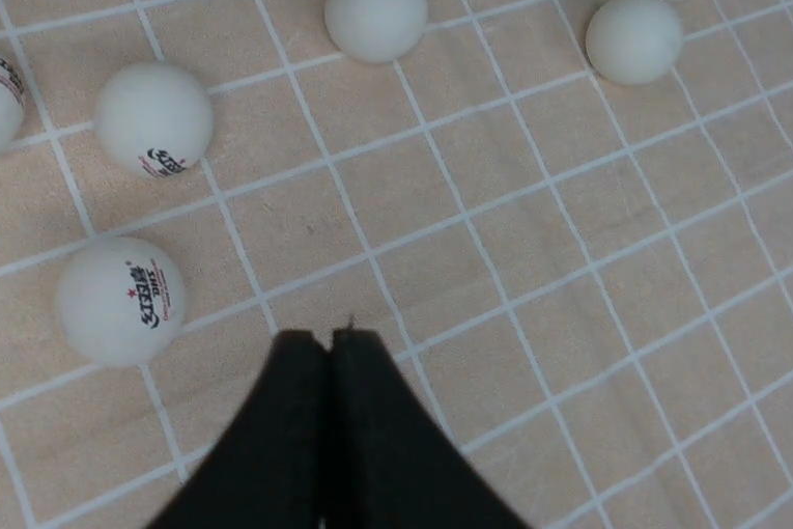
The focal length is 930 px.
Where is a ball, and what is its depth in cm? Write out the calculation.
Location: (119, 288)
Edge pixels: (56, 302), (186, 302)
Apparent size = 186 - 56 = 130 px
Real size ≈ 3.9 cm
Depth = focal length · real size / apparent size = 930 · 3.9 / 130 = 27.9 cm
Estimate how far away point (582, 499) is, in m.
0.363
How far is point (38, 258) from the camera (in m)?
0.312
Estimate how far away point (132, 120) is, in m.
0.303
